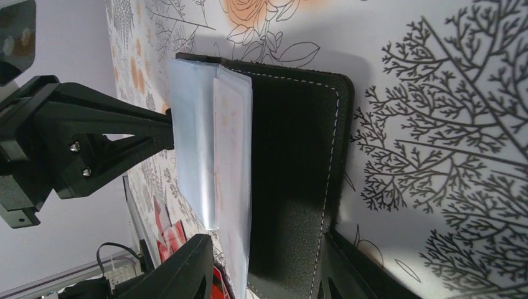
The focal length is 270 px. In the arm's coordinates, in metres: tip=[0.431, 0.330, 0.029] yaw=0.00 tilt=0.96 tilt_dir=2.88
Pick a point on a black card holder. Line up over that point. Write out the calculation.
Black card holder: at (303, 99)
Going straight down, the gripper lands at: (302, 233)
Offset right in the picture ≈ 0.001 m
Offset up in the picture ≈ 0.051 m
Picture right, in the arm's axes = (cos(yaw), sin(yaw)) = (cos(0.00), sin(0.00)) = (1.000, 0.000)
Picture up, in the arm's axes = (-sin(yaw), cos(yaw)) = (0.000, 1.000)
Move = offset right × picture right + offset up × picture up = 0.001 × (1.000, 0.000) + 0.051 × (0.000, 1.000) = (0.001, 0.051) m
Target = tip + move = (0.431, 0.330) + (0.001, 0.051) = (0.432, 0.381) m
Distance to move = √(0.001² + 0.051²) = 0.051 m
Lined up already (within 0.02 m)? 0.051 ≥ 0.02, so no
